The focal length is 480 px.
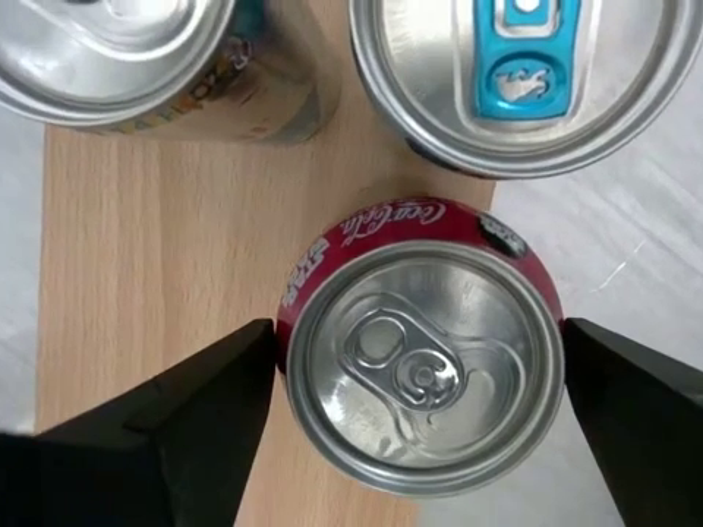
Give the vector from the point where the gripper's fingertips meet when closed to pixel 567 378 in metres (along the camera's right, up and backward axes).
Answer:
(0.033, -0.008, 0.000)

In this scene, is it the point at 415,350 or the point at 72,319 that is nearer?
the point at 415,350

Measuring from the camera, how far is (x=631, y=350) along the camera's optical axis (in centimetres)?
8.9

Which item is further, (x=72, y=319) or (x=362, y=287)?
(x=72, y=319)

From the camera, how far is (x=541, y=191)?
24.2cm

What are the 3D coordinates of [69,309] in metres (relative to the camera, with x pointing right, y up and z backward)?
(-0.132, -0.022, -0.230)

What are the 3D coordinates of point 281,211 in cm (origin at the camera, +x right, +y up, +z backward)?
(-3.0, 2.3, -21.1)

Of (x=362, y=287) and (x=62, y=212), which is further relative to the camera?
(x=62, y=212)

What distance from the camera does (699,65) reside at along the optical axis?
22.3 centimetres

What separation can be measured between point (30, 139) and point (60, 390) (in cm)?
13.3

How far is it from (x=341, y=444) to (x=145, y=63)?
0.251ft

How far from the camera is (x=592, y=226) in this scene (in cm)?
24.4

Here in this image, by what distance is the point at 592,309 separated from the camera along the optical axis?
9.98 inches

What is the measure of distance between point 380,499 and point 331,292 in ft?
0.624

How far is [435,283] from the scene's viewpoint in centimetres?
9.0

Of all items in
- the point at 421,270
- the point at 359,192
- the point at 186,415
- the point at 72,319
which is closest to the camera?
the point at 186,415

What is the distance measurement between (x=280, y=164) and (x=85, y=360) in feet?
0.444

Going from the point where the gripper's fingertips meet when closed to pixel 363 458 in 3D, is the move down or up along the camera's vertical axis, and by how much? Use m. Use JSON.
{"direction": "down", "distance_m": 0.021}

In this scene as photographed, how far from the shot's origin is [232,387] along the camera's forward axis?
79 mm

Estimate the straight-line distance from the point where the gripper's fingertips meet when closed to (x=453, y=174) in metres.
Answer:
0.112

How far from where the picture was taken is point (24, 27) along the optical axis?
7.4cm

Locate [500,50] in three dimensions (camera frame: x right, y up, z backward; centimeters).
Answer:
(2.2, 3.2, -6.9)

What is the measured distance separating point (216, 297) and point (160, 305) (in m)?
0.027

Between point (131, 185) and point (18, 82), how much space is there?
14.6cm

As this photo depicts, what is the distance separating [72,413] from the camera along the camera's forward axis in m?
0.244

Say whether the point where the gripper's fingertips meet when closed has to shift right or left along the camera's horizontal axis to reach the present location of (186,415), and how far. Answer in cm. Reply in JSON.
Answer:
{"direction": "left", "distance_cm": 3.9}

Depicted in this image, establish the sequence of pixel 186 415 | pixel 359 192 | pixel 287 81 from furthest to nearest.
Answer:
pixel 359 192 > pixel 287 81 > pixel 186 415
